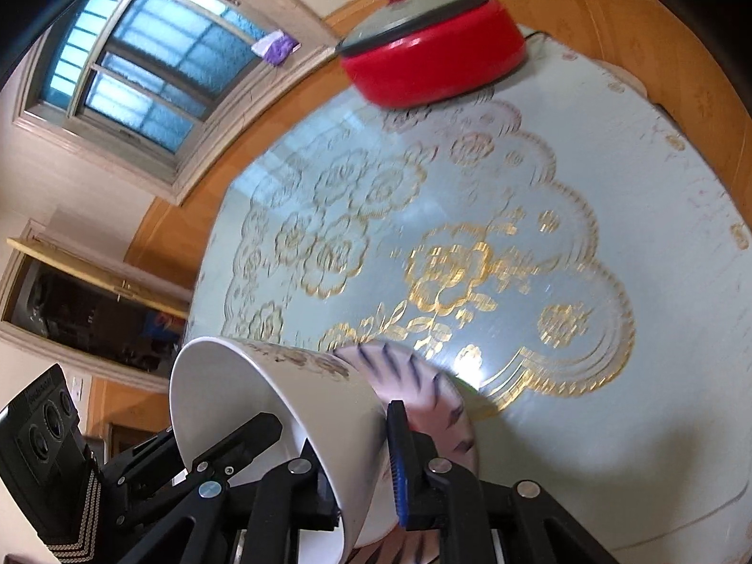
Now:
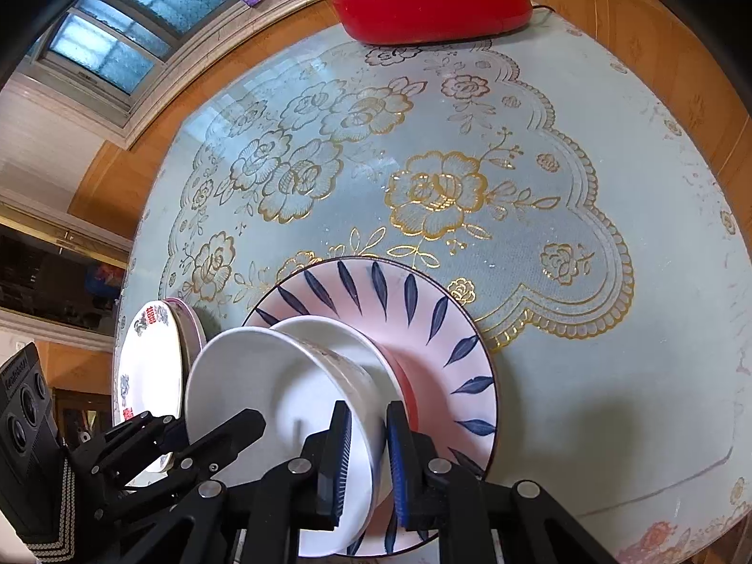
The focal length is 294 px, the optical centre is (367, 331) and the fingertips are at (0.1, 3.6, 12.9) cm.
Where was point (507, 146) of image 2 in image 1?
[510, 210]
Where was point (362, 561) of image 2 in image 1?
out of view
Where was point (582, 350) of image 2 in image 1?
[578, 406]
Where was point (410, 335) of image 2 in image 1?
[420, 401]
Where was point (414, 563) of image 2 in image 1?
out of view
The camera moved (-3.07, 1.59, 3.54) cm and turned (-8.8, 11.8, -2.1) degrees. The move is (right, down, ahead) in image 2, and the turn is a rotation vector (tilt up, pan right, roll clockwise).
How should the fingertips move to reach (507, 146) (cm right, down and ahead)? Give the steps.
Same point in image 1: (510, 210)
Lens distortion: too large to triangulate
Estimated depth ≈ 18.3 cm
Right of the camera ≈ 11.3 cm
Down from the camera ≈ -15.0 cm
Offset = (right, down, depth) - fingertips = (11.3, -15.0, 18.3) - (0.1, 3.6, 12.9) = (11.2, -18.6, 5.4) cm
Between the fingers? no
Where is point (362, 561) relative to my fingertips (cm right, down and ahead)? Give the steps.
Same point in image 1: out of view, so can't triangulate
Estimated depth ≈ 17.3 cm
Right of the camera ≈ -0.4 cm
Down from the camera ≈ 17.5 cm
Offset = (right, down, depth) - fingertips = (-0.4, 17.5, 17.3) - (0.1, 3.6, 12.9) = (-0.5, 13.9, 4.4) cm
Between the fingers? no
